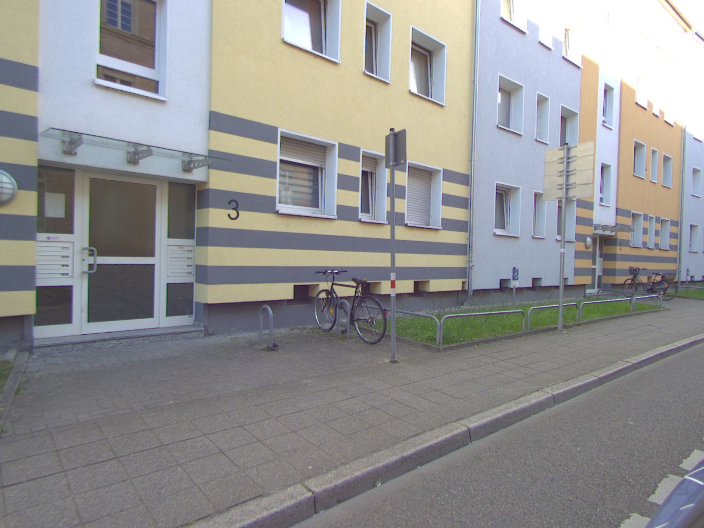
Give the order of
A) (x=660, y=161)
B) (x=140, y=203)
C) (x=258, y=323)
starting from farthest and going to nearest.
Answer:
(x=660, y=161) → (x=140, y=203) → (x=258, y=323)

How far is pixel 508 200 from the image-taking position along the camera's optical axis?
12.8m

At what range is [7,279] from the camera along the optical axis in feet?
16.1

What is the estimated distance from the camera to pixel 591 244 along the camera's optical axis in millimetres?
15048

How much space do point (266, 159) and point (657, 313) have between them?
10673 millimetres

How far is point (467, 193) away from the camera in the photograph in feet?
35.8

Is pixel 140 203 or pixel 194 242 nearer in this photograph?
pixel 194 242

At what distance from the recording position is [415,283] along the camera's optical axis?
10.4 meters

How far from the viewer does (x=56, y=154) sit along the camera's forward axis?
206 inches

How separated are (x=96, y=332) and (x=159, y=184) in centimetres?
218

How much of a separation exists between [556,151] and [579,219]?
6.73 metres

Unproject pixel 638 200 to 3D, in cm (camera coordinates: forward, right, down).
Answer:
(1761, 1139, -242)

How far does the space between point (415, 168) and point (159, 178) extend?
222 inches

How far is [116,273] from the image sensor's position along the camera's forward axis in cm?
607

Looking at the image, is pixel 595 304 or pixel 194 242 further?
pixel 595 304

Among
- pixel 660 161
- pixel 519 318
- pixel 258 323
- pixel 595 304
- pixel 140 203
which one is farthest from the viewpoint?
pixel 660 161

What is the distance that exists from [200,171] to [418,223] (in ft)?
16.0

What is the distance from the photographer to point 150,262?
20.5 feet

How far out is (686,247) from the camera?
21.5 metres

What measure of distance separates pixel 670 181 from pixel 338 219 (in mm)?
19532

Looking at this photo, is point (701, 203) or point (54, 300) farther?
point (701, 203)

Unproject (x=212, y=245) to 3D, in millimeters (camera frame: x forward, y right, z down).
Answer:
(6524, -2088, -272)

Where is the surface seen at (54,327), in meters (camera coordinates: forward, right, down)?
(5.60, -3.84, 0.79)
